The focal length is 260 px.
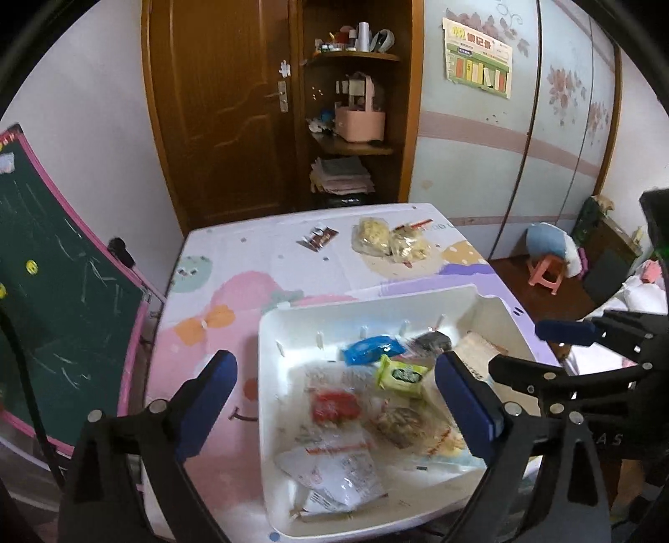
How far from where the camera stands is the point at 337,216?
2.015ft

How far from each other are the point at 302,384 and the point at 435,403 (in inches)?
6.57

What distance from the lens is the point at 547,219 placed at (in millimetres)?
1363

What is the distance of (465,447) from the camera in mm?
208

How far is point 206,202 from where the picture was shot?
4.919 ft

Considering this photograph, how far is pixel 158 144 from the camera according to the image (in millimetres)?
1113

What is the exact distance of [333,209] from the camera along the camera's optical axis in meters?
0.638

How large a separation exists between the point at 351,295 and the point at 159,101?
5.147 ft

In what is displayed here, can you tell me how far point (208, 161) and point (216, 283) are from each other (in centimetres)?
126.9

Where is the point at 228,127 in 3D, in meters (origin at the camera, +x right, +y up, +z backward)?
(-0.609, 0.907, -1.207)

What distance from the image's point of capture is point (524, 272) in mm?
1456

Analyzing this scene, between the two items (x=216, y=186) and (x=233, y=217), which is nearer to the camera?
(x=216, y=186)

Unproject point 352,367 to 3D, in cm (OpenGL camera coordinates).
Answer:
(2.3, -10.0, -29.4)

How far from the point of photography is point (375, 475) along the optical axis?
0.198 meters

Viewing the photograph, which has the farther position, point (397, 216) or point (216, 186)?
point (216, 186)

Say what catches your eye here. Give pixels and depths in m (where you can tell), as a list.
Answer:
- white bin (267, 376): 0.260 m
- brown wrapper (316, 239): 0.524 m
- chalkboard (50, 284)
- table (250, 267): 0.482 m
- snacks (400, 425): 0.227 m

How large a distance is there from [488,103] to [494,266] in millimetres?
1079

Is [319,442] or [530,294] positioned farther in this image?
[530,294]
